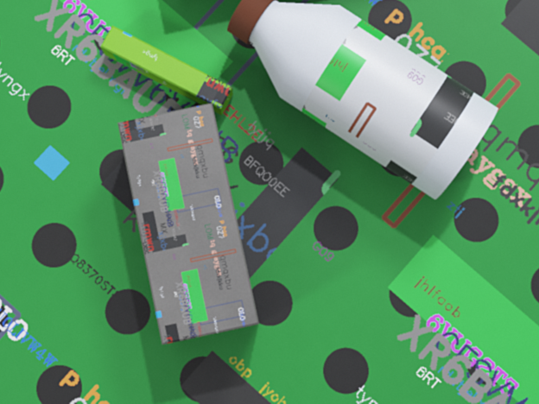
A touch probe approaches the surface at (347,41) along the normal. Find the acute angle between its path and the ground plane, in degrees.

~73 degrees

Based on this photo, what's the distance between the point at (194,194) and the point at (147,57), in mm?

~90 mm

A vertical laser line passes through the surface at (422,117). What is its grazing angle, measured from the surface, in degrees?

~82 degrees

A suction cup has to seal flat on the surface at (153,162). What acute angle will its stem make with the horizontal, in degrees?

~90 degrees

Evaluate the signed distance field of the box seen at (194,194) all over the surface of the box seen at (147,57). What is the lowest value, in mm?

~5 mm

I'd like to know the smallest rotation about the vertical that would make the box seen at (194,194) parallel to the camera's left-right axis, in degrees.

~78 degrees

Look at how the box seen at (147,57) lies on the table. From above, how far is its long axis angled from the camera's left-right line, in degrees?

~28 degrees

